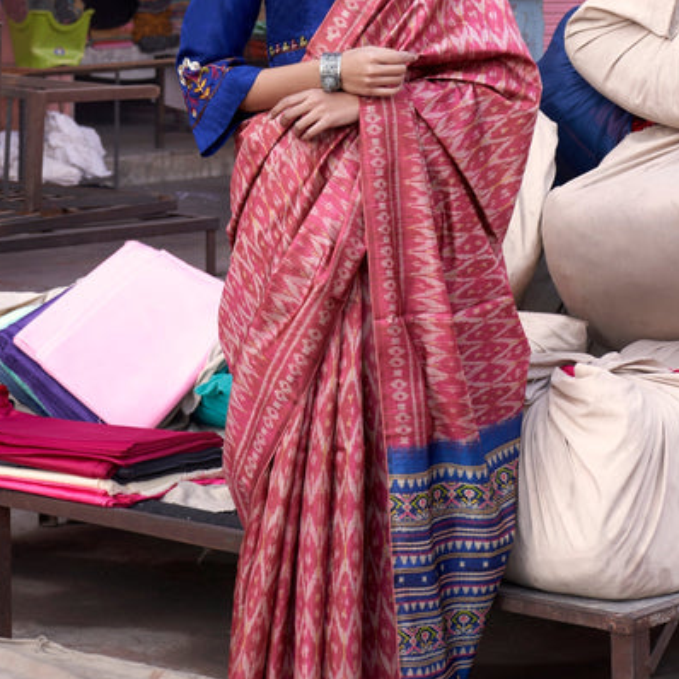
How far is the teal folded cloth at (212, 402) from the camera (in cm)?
414.5
